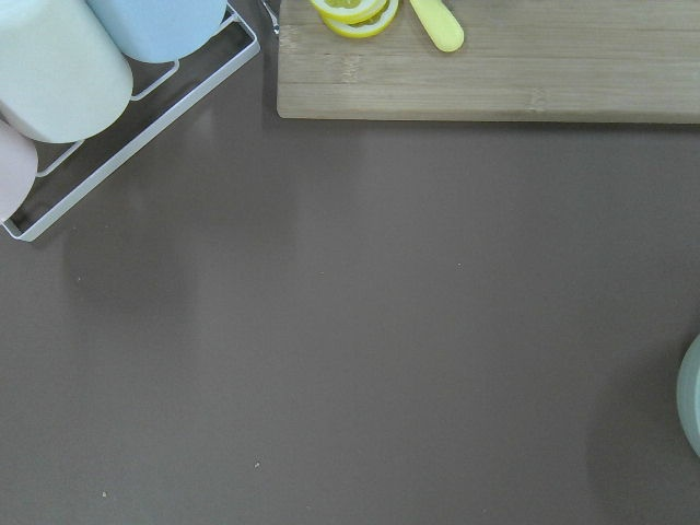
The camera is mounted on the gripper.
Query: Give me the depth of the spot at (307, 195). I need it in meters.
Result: 0.376 m
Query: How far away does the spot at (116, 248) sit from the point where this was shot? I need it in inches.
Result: 14.7 in
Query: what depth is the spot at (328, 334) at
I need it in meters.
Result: 0.366 m
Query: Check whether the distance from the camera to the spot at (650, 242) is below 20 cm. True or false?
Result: false
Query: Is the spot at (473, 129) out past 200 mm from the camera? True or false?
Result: true
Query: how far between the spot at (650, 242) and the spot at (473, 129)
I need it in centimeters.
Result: 15.3 cm
